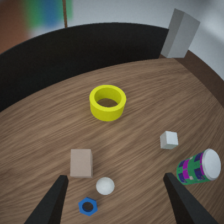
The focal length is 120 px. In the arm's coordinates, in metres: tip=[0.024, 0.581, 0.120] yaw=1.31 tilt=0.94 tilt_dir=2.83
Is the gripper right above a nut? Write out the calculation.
Nut: at (88, 211)
Where the gripper would land if it went straight down: (109, 182)
Error right in the image: about -0.046 m
Error up in the image: about -0.069 m
Image right, in the arm's axes = (cos(yaw), sin(yaw)) = (cos(1.31), sin(1.31)) = (0.258, 0.966)
Image up, in the arm's axes = (-sin(yaw), cos(yaw)) = (-0.966, 0.258)
Move = error right * image right + error up * image up = -0.046 * (0.258, 0.966) + (-0.069) * (-0.966, 0.258) = (0.055, -0.062) m
New position = tip + move = (0.024, 0.581) + (0.055, -0.062) = (0.079, 0.519) m
Distance to move = sqrt(0.055^2 + (-0.062)^2) = 0.083 m
Lined up (within 0.02 m)? 0.083 >= 0.02, so no
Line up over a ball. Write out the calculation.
Ball: at (105, 186)
Where the gripper would land if it went straight down: (109, 182)
Error right in the image: about -0.009 m
Error up in the image: about -0.009 m
Image right, in the arm's axes = (cos(yaw), sin(yaw)) = (cos(1.31), sin(1.31)) = (0.258, 0.966)
Image up, in the arm's axes = (-sin(yaw), cos(yaw)) = (-0.966, 0.258)
Move = error right * image right + error up * image up = -0.009 * (0.258, 0.966) + (-0.009) * (-0.966, 0.258) = (0.006, -0.011) m
New position = tip + move = (0.024, 0.581) + (0.006, -0.011) = (0.030, 0.570) m
Distance to move = sqrt(0.006^2 + (-0.011)^2) = 0.013 m
Lined up to begin with (within 0.02 m)? 0.013 < 0.02, so yes
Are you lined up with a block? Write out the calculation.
Block: at (81, 163)
Where the gripper would land if it went straight down: (109, 182)
Error right in the image: about -0.056 m
Error up in the image: about 0.035 m
Image right, in the arm's axes = (cos(yaw), sin(yaw)) = (cos(1.31), sin(1.31)) = (0.258, 0.966)
Image up, in the arm's axes = (-sin(yaw), cos(yaw)) = (-0.966, 0.258)
Move = error right * image right + error up * image up = -0.056 * (0.258, 0.966) + 0.035 * (-0.966, 0.258) = (-0.048, -0.045) m
New position = tip + move = (0.024, 0.581) + (-0.048, -0.045) = (-0.024, 0.536) m
Distance to move = sqrt((-0.048)^2 + (-0.045)^2) = 0.066 m
Lined up (within 0.02 m)? 0.066 >= 0.02, so no
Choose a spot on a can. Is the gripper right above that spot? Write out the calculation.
Can: at (199, 168)
Where the gripper would land if it went straight down: (109, 182)
Error right in the image: about 0.187 m
Error up in the image: about 0.004 m
Image right, in the arm's axes = (cos(yaw), sin(yaw)) = (cos(1.31), sin(1.31)) = (0.258, 0.966)
Image up, in the arm's axes = (-sin(yaw), cos(yaw)) = (-0.966, 0.258)
Move = error right * image right + error up * image up = 0.187 * (0.258, 0.966) + 0.004 * (-0.966, 0.258) = (0.044, 0.182) m
New position = tip + move = (0.024, 0.581) + (0.044, 0.182) = (0.068, 0.763) m
Distance to move = sqrt(0.044^2 + 0.182^2) = 0.187 m
Lined up (within 0.02 m)? 0.187 >= 0.02, so no
